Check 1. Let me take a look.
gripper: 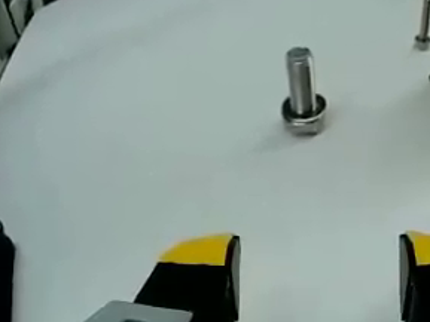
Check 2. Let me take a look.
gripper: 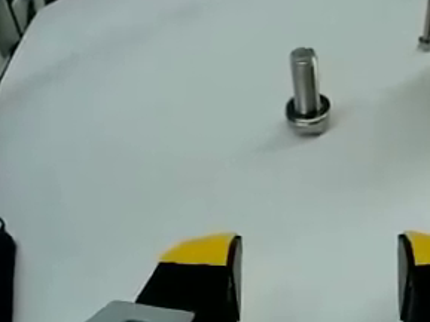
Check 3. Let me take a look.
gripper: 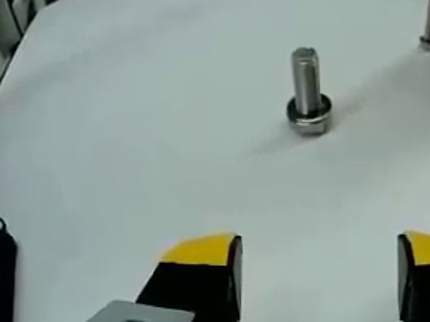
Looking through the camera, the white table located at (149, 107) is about 32.4 cm away.
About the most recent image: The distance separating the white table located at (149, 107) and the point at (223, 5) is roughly 25.5 cm.
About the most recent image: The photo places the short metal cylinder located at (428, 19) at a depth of 24.8 cm.
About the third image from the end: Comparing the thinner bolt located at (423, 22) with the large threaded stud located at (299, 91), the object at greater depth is the thinner bolt.
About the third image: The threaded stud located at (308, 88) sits 21.4 cm from the camera.
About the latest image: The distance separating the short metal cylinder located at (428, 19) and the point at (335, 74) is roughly 12.4 cm.
